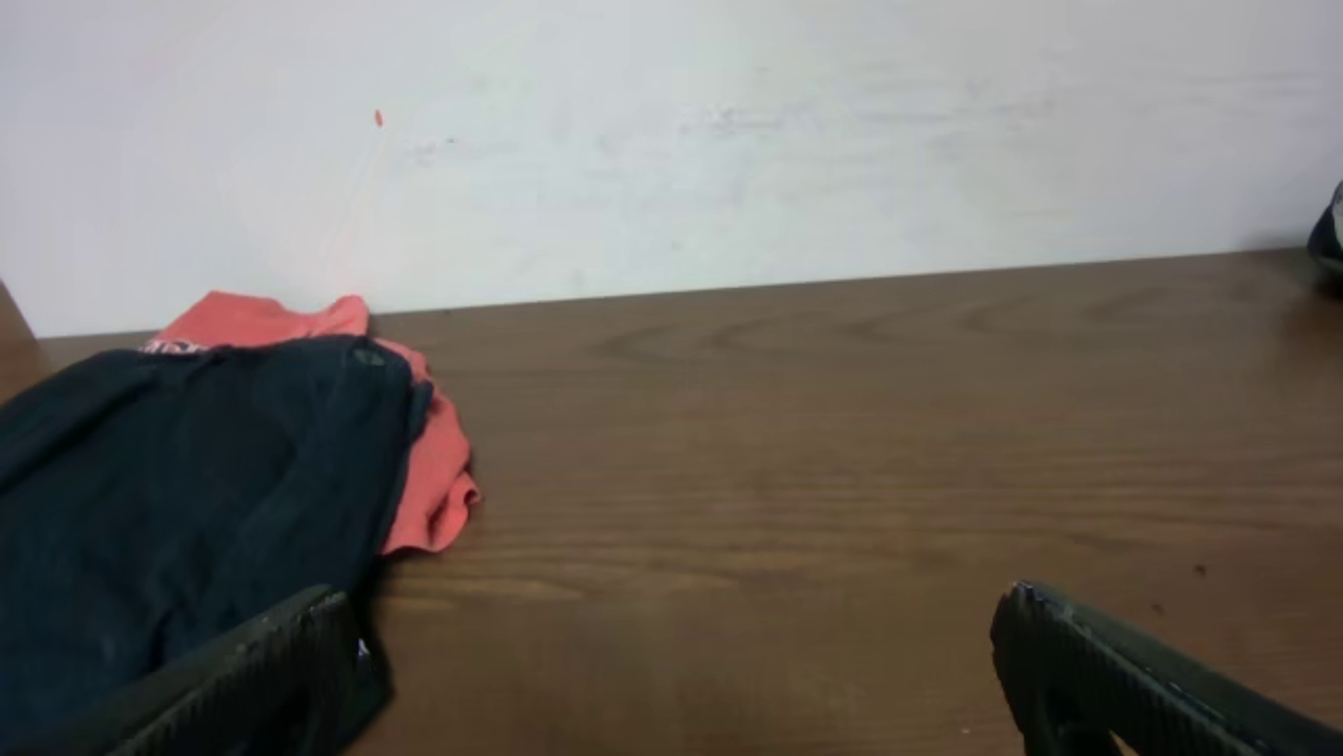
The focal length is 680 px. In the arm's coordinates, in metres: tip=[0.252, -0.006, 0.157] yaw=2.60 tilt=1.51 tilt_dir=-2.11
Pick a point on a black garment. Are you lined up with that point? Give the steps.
Black garment: pixel (202, 469)
Where the gripper would land if lowered straight down: below the image
Error right in the image ≈ -0.230 m
Error up in the image ≈ 0.191 m
Image right, in the arm's axes = (cos(yaw), sin(yaw)) = (cos(2.60), sin(2.60)) = (-0.857, 0.516)
Image up, in the arm's axes = (-sin(yaw), cos(yaw)) = (-0.516, -0.857)
Move = error right × image right + error up × image up = -0.230 × (-0.857, 0.516) + 0.191 × (-0.516, -0.857) = (0.099, -0.282) m
Target = tip + move = (0.252, -0.006) + (0.099, -0.282) = (0.351, -0.288) m
Distance to move = √(0.099² + (-0.282)²) = 0.299 m
Lined up (within 0.02 m)? 0.299 ≥ 0.02, so no
